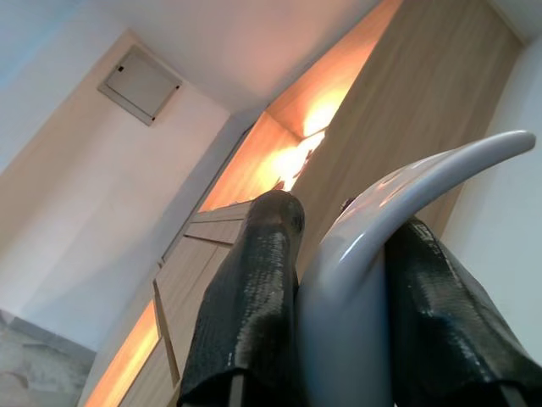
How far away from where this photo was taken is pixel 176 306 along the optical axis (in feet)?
3.353

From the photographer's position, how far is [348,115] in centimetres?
89.9

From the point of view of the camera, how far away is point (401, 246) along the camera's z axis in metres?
0.068

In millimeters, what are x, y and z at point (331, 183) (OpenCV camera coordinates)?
(152, -47, 857)

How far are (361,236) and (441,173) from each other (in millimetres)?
19

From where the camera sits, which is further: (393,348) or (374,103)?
(374,103)

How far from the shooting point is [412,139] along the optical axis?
0.958 meters

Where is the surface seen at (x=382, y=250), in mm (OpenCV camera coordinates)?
(22, 10, 68)

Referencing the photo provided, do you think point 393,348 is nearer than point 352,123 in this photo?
Yes

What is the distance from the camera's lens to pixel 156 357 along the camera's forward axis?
853mm

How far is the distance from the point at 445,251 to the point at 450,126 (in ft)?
3.642

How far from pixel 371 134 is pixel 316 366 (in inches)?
36.06

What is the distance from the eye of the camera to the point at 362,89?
0.927 m

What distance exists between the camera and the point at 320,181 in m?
0.849

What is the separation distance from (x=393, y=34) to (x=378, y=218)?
111.6 centimetres

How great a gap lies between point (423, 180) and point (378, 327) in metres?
0.029

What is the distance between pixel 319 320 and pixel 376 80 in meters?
1.000

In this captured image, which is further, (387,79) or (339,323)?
(387,79)

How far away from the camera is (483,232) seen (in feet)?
2.749

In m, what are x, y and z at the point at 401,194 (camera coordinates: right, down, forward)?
(0.025, -0.001, 0.065)

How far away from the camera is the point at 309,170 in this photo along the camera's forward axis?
0.841 m
